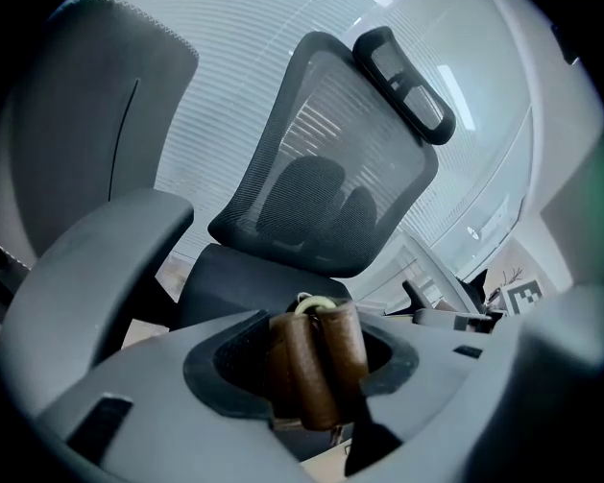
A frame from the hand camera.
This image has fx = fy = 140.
Prompt: Tell me how far into the scene the point at (192, 254) sits, measured from the camera.
Response: 566 mm

Prompt: Of the point at (283, 116) and the point at (183, 177), which has the smaller depth?
Response: the point at (283, 116)

Prompt: For the log: distance between the point at (262, 243) and the point at (403, 167)?
Response: 441 mm

Prompt: How far are the point at (416, 142) and the point at (183, 177) from each other?
Response: 740 mm

Prompt: What's the depth to the point at (238, 221)?
Response: 289 mm

Prompt: Check whether the distance from the camera to the point at (262, 243) is below 640 mm.
Response: yes

